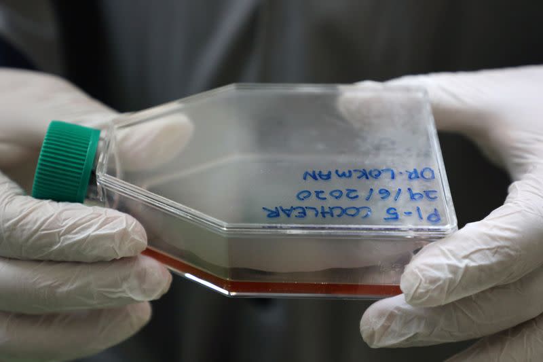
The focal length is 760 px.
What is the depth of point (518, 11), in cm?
33.0
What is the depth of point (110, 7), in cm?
36.7
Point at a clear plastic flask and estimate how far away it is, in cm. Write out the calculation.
Position in the image: (267, 186)
Endpoints: (36, 172), (450, 196)
Size in the image = √((450 − 36)² + (196 − 172)²) = 415 px
Physical size ≈ 14.4 cm
Distance from the camera = focal length × physical size ÷ size in the image = 760 × 14.4 ÷ 415 = 26.4 cm
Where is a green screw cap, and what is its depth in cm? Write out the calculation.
Position in the image: (65, 162)
Endpoints: (53, 199), (78, 125)
Size in the image = √((78 − 53)² + (199 − 125)²) = 78 px
Physical size ≈ 2.7 cm
Distance from the camera = focal length × physical size ÷ size in the image = 760 × 2.7 ÷ 78 = 26.3 cm
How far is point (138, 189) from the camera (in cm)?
26.2
